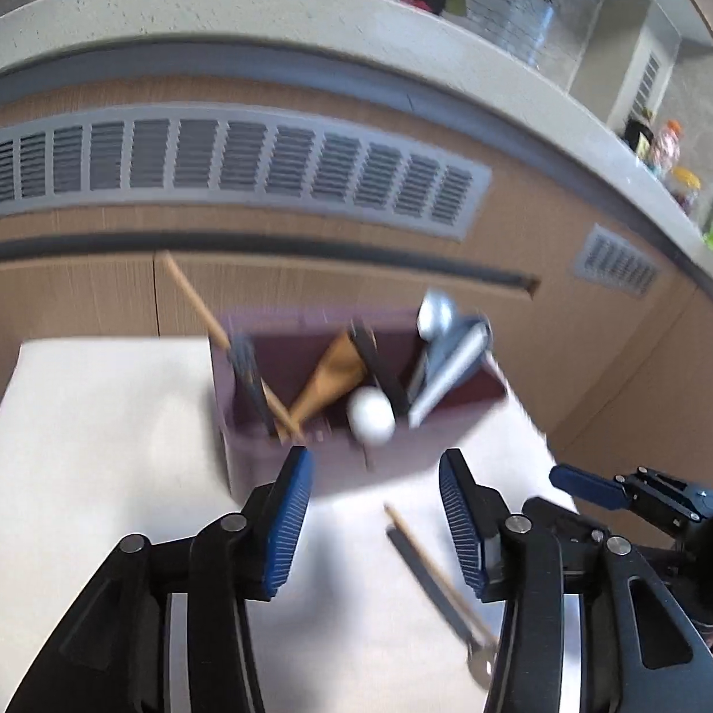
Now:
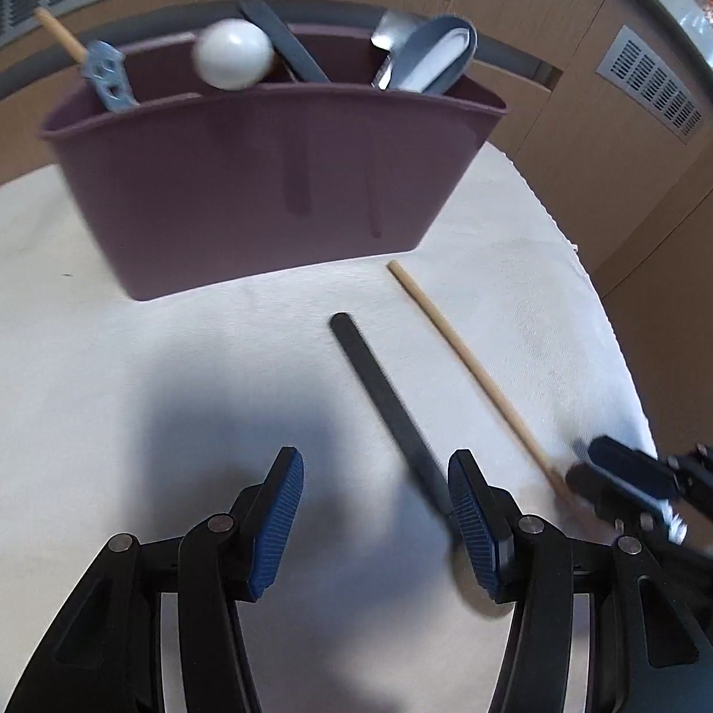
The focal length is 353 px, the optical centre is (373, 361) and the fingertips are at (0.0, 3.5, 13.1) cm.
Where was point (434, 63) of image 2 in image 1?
[461, 356]
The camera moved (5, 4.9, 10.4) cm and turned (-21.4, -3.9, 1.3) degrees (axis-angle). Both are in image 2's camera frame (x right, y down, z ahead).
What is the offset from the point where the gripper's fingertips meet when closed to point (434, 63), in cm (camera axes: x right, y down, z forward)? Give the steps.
Match in image 1: (461, 356)
Lens distortion: too large to triangulate
Depth by eye ≈ 12.0 cm
Right of the camera ≈ 2.9 cm
Down from the camera ≈ -14.1 cm
From the fingertips = (right, down, depth) - fingertips = (2.9, -14.1, 12.0) - (0.0, 3.5, 13.1) = (2.9, -17.6, -1.1) cm
Would the fingertips close on that exact spot? no
